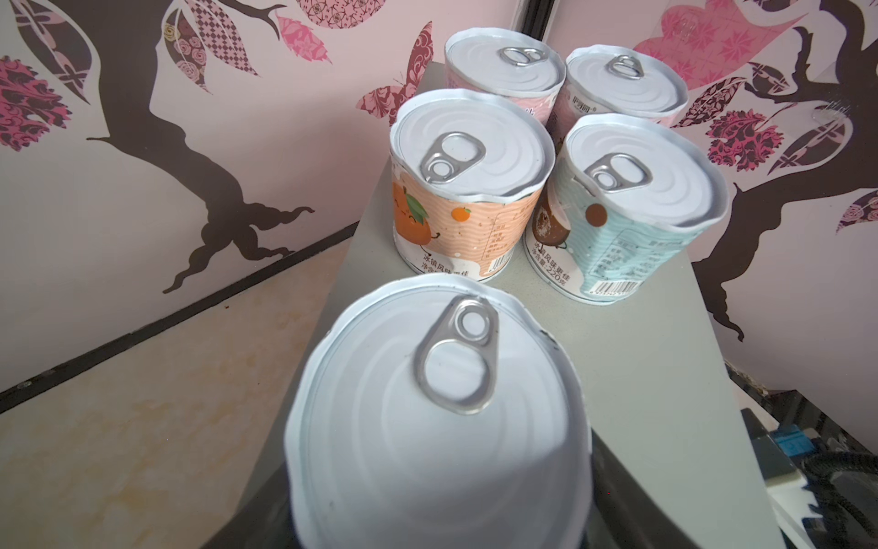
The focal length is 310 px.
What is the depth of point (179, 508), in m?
0.367
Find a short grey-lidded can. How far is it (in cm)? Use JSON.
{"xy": [437, 437], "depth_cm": 7.2}
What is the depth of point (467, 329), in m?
0.091
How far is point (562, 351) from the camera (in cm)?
8.7
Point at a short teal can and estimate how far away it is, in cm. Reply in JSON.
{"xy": [635, 193], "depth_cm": 13.5}
